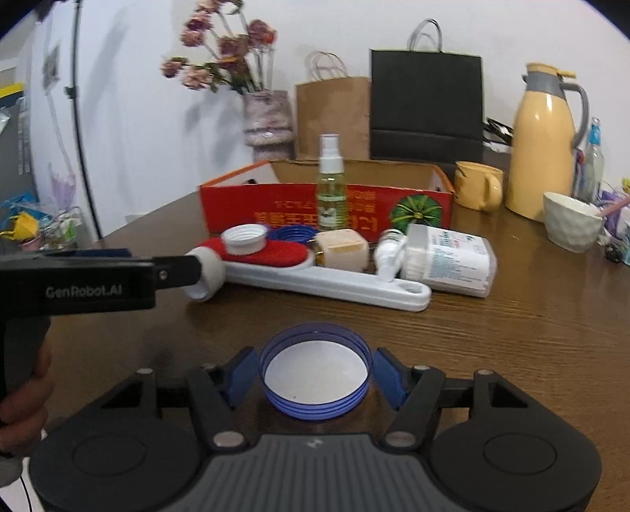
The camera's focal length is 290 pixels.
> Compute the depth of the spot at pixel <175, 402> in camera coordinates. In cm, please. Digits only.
8.4
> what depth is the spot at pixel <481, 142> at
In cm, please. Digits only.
49.9
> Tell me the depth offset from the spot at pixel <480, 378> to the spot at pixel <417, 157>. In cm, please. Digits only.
49.5
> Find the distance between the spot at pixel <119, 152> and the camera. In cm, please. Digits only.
102.6
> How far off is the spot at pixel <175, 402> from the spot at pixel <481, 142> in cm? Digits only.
66.9
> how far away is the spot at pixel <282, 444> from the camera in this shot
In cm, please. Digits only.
5.4
